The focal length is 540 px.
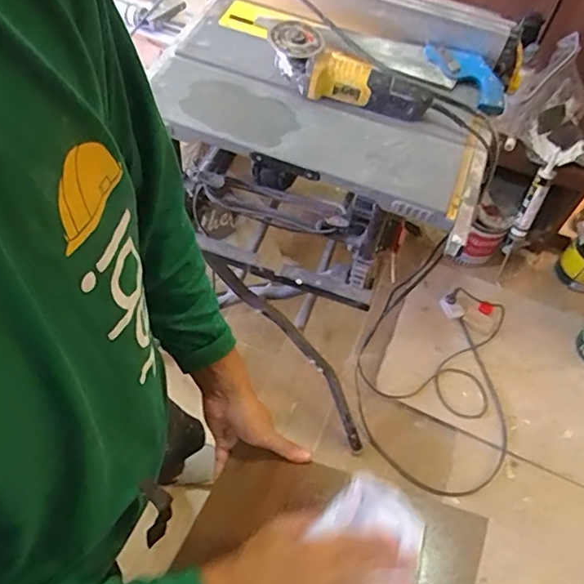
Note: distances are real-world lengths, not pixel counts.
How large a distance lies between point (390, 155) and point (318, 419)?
904 millimetres

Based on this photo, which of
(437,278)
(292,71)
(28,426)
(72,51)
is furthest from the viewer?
(437,278)

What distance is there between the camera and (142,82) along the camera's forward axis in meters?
0.41

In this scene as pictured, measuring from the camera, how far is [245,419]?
0.64 meters

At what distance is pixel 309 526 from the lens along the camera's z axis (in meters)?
0.57

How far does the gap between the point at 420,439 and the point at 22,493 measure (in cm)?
136.0

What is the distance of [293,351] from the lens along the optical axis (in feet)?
5.38

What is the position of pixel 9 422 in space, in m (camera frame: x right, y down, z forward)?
(-0.153, 0.071, 0.292)

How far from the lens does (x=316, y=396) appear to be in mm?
1599

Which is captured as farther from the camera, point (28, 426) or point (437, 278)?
point (437, 278)

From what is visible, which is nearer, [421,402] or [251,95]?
[251,95]

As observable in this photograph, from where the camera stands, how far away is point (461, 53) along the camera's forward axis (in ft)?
3.20

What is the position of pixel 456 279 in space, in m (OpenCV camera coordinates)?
(0.546, -0.040, 1.796)

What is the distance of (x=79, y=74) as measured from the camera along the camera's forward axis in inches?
11.25

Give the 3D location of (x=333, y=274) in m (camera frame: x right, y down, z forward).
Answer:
(0.085, -0.035, 1.110)

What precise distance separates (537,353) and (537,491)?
1.367 ft

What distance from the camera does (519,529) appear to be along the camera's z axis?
141.2 cm

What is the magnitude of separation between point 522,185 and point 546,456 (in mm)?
775

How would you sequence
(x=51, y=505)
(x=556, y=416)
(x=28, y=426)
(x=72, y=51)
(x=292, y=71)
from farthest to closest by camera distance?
(x=556, y=416), (x=292, y=71), (x=51, y=505), (x=28, y=426), (x=72, y=51)

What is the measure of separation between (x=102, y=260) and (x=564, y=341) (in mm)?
1673

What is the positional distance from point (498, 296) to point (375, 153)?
3.443ft

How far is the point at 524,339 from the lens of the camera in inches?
66.35

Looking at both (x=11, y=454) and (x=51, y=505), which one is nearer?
(x=11, y=454)
